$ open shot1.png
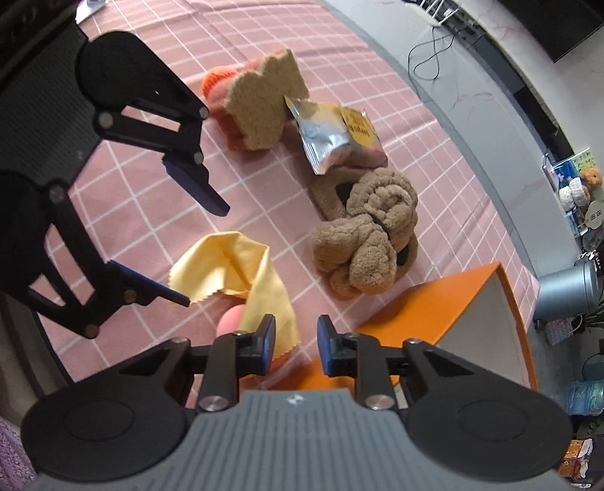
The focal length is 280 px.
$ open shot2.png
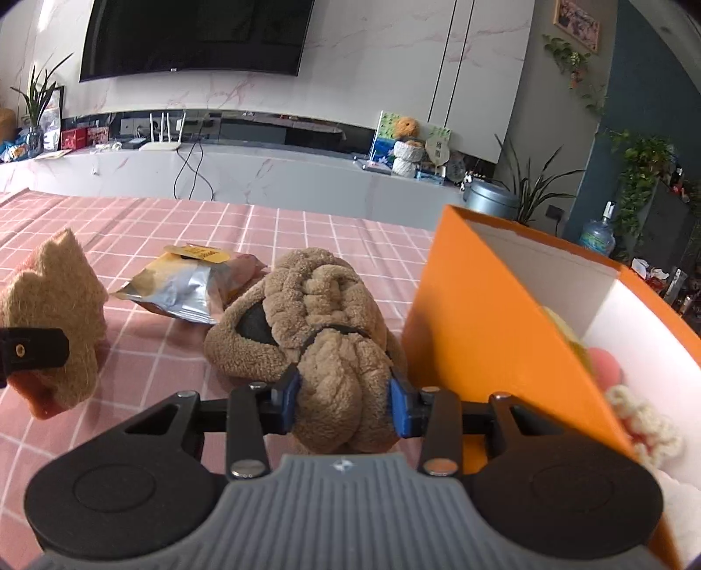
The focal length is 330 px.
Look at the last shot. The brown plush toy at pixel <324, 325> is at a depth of 14 centimetres.
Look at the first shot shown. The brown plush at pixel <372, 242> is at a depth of 21 centimetres.
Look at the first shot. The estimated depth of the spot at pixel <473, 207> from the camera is 37 centimetres.
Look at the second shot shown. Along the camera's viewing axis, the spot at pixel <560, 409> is 9 centimetres out.
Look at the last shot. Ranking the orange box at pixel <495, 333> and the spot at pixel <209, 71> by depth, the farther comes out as the spot at pixel <209, 71>.
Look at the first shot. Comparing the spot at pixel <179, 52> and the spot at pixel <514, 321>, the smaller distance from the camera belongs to the spot at pixel <514, 321>.
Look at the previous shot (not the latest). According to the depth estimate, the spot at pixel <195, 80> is 26 centimetres from the camera.
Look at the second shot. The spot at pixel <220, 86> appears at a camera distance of 131 centimetres.
